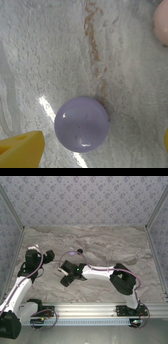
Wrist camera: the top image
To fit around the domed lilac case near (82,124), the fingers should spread 49 mm.
